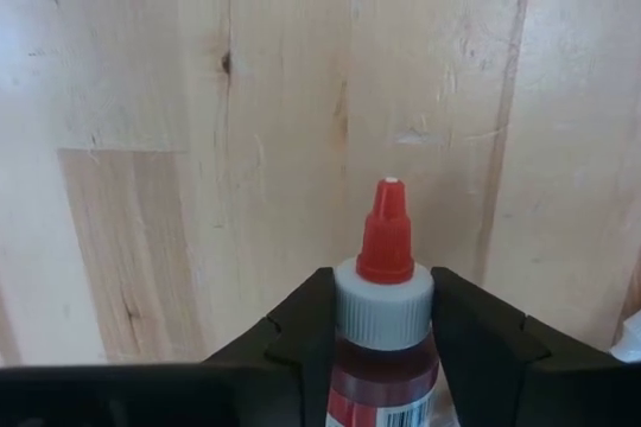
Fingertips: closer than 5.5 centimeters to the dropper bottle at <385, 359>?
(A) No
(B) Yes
(B) Yes
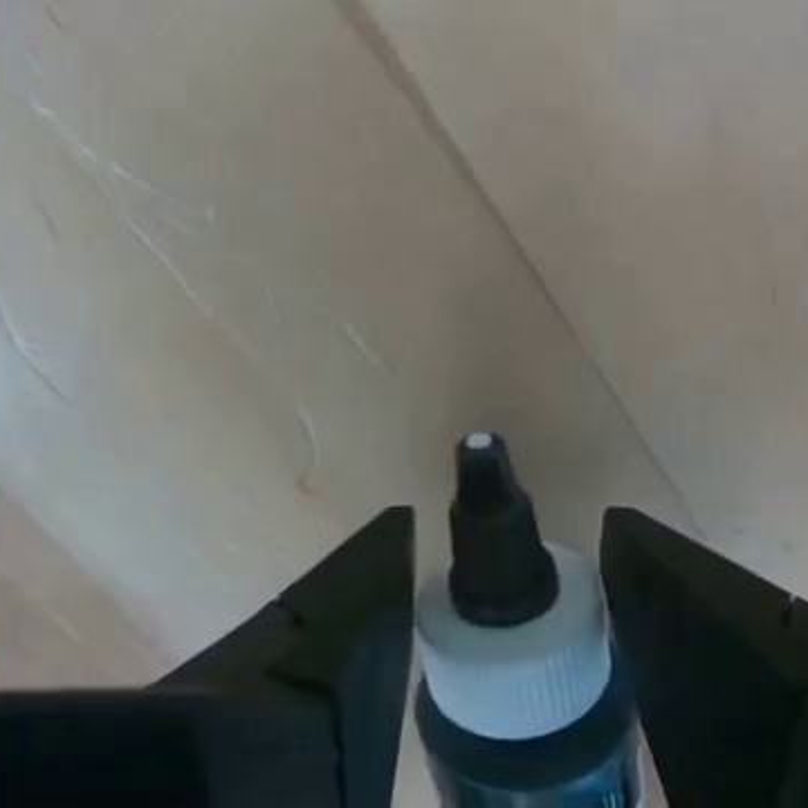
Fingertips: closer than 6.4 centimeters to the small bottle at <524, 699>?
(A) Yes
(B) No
(A) Yes
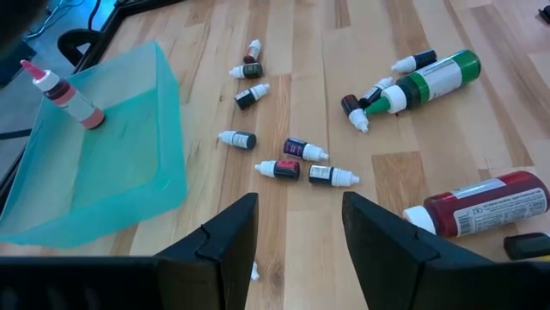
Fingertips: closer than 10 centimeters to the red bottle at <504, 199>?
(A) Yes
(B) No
(B) No
